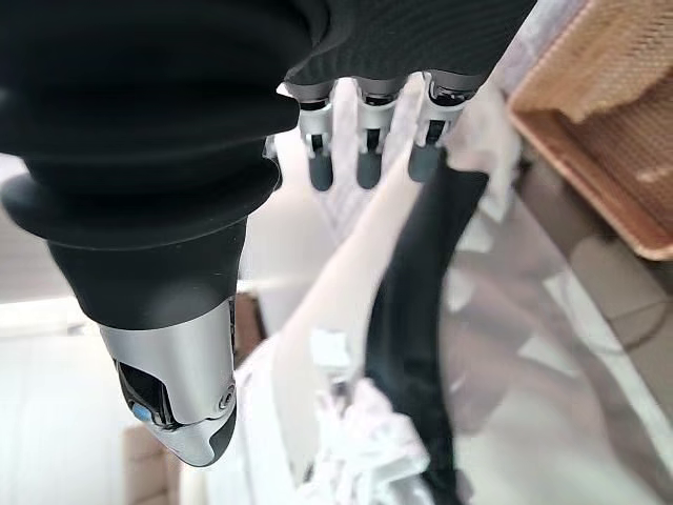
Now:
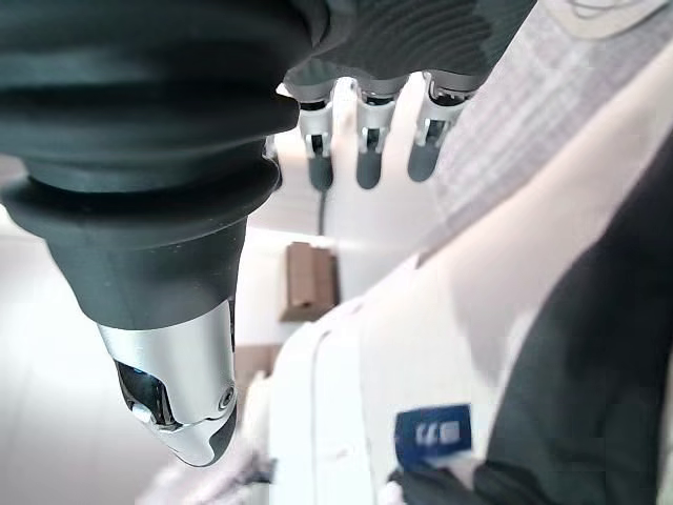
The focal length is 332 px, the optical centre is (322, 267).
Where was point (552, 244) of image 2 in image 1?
[376, 266]
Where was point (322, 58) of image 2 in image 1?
on the gripper
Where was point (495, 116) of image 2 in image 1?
[356, 160]
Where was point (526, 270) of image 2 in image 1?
[365, 288]
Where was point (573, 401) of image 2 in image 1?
[402, 377]
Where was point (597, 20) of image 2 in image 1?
hidden
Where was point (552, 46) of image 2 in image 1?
hidden
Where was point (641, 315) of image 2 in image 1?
[427, 306]
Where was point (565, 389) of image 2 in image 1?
[396, 370]
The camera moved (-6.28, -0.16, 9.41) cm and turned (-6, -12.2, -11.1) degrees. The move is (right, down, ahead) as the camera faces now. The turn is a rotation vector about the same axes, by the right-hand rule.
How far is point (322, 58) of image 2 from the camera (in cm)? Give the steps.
Match in image 1: it moves with the camera, so can't triangulate
Estimated depth ≈ 8.9 cm
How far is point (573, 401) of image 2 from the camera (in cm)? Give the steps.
Match in image 1: (402, 377)
Lens distortion: small
Without the rotation = (402, 377) rotated by (6, 12.2, 11.1) degrees = (457, 367)
Disparity in x = 457 - 573 = -116 px
Pixels from centre = 457 - 322 = 135 px
Depth = (focal length · move right - pixels from centre · move ahead) / disparity = (332 · (-6.28) - 135 · 9.41) / (-116) = (-2084.96 - 1270.35) / (-116) = -3355.31 / (-116) = 28.9 cm
